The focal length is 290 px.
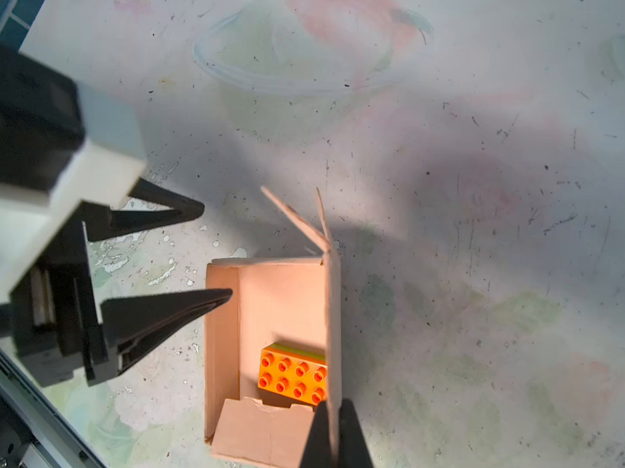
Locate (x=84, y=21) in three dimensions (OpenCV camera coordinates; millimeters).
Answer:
(-315, -276, 445)

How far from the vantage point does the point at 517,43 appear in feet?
0.856

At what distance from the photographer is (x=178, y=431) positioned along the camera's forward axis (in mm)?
291

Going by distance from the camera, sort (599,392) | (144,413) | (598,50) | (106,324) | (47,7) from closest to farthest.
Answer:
(106,324)
(599,392)
(598,50)
(144,413)
(47,7)

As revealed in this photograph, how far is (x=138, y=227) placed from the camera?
0.729 feet

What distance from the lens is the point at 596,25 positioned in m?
0.244

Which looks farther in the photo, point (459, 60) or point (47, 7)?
point (47, 7)

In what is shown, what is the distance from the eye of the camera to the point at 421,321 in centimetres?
24.1

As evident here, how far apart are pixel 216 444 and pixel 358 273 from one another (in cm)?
17.6

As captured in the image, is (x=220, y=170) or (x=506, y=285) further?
(x=220, y=170)

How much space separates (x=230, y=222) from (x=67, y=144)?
0.707 feet

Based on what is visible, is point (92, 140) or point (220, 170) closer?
point (92, 140)

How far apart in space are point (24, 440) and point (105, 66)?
438 millimetres

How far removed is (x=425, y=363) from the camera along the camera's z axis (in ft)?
0.766

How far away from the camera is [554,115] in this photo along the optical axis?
24.0 cm

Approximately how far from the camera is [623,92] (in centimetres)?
22.8

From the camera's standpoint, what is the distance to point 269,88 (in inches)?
13.04

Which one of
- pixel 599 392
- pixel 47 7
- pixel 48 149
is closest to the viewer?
pixel 48 149

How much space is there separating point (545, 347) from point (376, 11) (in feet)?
1.106

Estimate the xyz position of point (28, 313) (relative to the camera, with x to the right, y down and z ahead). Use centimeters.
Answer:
(-12.7, 3.4, 13.7)

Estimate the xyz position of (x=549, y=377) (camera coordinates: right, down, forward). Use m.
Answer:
(0.185, 0.104, 0.206)

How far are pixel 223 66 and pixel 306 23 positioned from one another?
0.106 metres

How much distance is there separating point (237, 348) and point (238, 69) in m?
0.288
